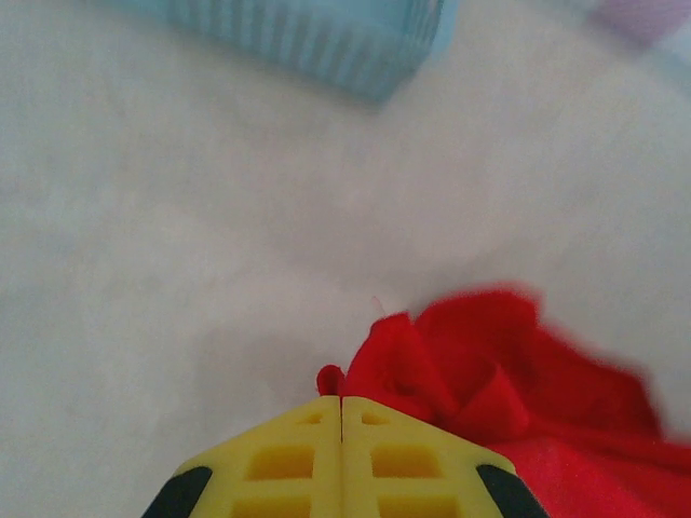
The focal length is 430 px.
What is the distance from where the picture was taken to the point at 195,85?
31.8 cm

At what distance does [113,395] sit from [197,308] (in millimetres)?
73

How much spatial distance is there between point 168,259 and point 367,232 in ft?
0.484

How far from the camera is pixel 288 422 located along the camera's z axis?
77mm

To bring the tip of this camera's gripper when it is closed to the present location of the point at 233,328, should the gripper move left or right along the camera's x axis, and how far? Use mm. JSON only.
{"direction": "left", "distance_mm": 74}

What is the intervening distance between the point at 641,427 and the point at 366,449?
1.281ft

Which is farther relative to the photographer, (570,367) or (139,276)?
(570,367)

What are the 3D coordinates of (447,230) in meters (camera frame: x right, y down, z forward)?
(0.091, -0.025, 0.355)

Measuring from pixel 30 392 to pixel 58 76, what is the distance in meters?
0.212

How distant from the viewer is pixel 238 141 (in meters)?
0.319

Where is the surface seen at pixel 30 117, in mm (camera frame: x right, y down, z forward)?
(-208, -97, 283)

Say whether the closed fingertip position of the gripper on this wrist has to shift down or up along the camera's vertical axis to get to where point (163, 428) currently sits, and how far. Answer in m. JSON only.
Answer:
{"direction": "down", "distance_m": 0.073}

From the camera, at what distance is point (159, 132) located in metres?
0.304

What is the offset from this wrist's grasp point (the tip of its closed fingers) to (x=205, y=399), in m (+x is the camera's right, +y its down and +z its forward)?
(-0.089, 0.057, 0.187)

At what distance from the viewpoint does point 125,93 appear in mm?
303

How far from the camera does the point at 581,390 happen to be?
347 millimetres

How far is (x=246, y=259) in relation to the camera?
0.305 meters

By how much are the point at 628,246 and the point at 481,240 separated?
16.6cm

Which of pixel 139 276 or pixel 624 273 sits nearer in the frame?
pixel 139 276

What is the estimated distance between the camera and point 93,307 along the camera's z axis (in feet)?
0.892

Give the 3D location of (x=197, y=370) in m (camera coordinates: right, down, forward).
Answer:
(-0.095, 0.073, 0.282)

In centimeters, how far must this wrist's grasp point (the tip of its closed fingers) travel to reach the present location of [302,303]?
21.9

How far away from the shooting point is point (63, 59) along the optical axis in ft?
0.969

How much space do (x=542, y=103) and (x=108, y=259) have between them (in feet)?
1.331

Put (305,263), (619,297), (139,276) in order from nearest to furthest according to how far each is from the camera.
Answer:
(139,276) → (305,263) → (619,297)

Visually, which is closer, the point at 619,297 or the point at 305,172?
the point at 305,172

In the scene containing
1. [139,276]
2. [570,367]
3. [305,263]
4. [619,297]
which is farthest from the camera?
[619,297]
